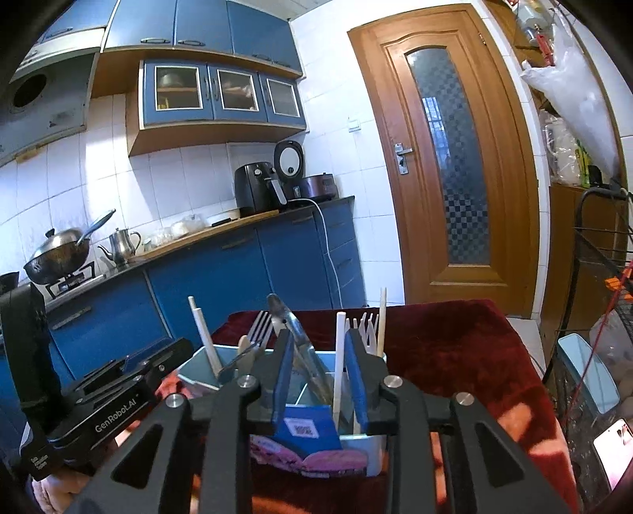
(1) Could you estimate how far the surface at (374,405) is from the camera, in centimetres?
Solution: The surface at (374,405) sits about 7.2 cm away.
(2) depth of the surface at (384,252)
(in centimetres)
Solution: It's roughly 150.3 cm from the lens.
(3) Distance, the surface at (374,405) to the surface at (137,209), in centimetres?
Solution: Estimated: 129.9 cm.
(4) Which one is closer to the lens, the surface at (137,209) or the surface at (292,178), in this image?
Solution: The closer one is the surface at (137,209).
(5) Looking at this photo, is the surface at (449,228) or the surface at (353,197) farther from where the picture was taken?
Solution: That would be the surface at (353,197).
(6) Can you tell if the surface at (298,217) is more than 200 cm away from the camera? Answer yes or no.
Solution: No.
(7) Distance of the surface at (449,228) relative to the surface at (384,252), in centimetres?
Solution: Roughly 44.9 cm in a straight line.
